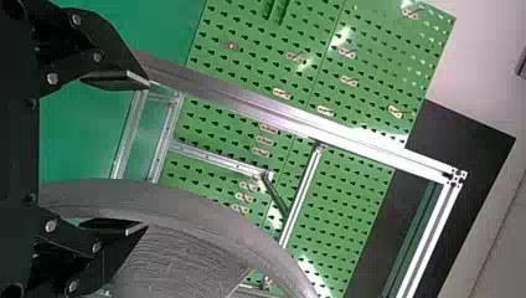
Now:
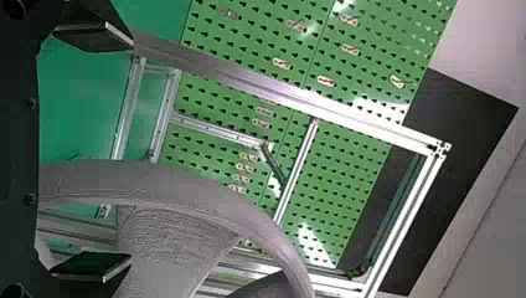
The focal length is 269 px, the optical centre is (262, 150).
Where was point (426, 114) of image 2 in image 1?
[425, 145]
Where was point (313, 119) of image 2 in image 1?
[316, 147]
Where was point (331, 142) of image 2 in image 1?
[332, 171]
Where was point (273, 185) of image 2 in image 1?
[273, 216]
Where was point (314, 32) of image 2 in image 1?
[313, 64]
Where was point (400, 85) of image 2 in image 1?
[398, 115]
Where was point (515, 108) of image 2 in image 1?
[512, 138]
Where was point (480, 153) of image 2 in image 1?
[482, 183]
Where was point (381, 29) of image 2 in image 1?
[378, 61]
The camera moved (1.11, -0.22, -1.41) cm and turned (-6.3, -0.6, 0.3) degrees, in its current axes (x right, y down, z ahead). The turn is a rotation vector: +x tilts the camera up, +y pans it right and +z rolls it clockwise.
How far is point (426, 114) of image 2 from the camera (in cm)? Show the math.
Same point in image 1: (425, 145)
Lens distortion: small
Corrected for the turn = (425, 145) rotated by (6.3, 0.6, -0.3) degrees = (430, 114)
Disparity in x = 430 - 426 = 4 px, too small to triangulate
Depth: about 126.7 cm
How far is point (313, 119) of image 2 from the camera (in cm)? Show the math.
Same point in image 1: (316, 147)
Lens distortion: small
Corrected for the turn = (316, 147) rotated by (6.3, 0.6, -0.3) degrees = (319, 117)
Disparity in x = 319 - 313 = 6 px, too small to triangulate
Depth: about 66.6 cm
